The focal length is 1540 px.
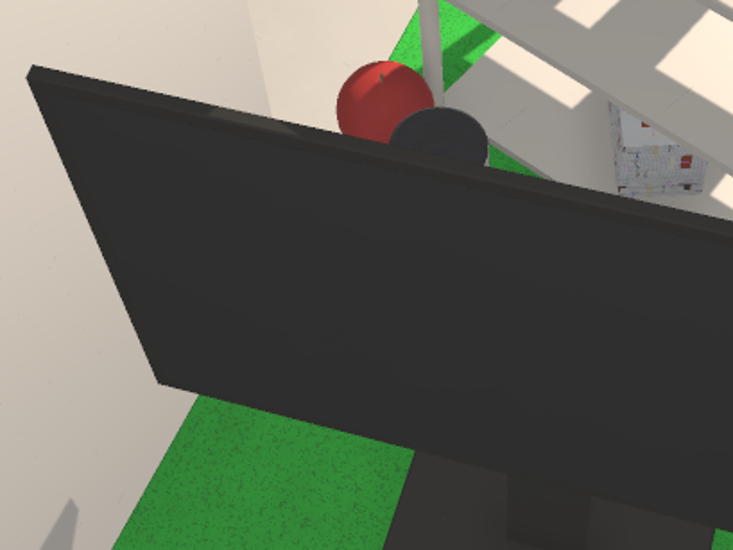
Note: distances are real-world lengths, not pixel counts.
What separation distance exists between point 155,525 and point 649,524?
35.1 centimetres

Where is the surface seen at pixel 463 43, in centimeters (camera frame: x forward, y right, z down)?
(131.4, 8.3, -19.7)

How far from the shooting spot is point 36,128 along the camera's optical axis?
1.457m

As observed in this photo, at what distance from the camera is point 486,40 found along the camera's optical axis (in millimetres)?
1315

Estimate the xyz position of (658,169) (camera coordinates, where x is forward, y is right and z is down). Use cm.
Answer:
(117.8, 22.4, -8.1)

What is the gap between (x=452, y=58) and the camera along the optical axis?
1.307 metres

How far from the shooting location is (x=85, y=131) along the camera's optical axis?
75.6 cm

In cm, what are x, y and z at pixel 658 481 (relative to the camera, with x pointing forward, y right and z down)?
(89.0, 17.0, 12.0)

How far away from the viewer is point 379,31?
2436 millimetres

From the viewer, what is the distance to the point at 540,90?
50.11 inches

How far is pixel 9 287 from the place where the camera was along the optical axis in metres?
1.511

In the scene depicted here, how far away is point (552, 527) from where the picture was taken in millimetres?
1028

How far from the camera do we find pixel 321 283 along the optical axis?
0.813m
